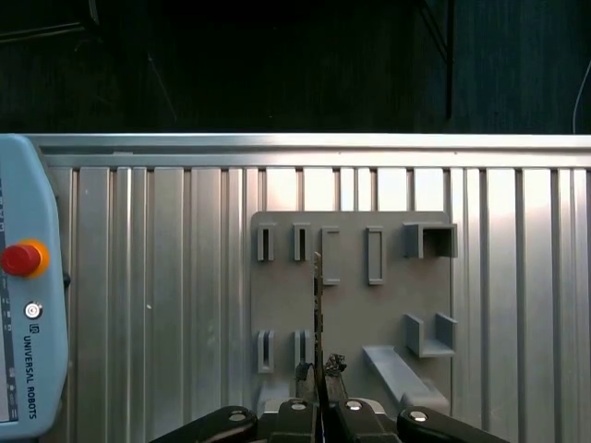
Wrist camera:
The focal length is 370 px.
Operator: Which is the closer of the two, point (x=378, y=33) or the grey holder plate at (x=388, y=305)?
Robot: the grey holder plate at (x=388, y=305)
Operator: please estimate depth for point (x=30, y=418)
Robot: ~13.6 inches
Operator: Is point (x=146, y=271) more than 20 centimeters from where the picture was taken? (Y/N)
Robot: Y
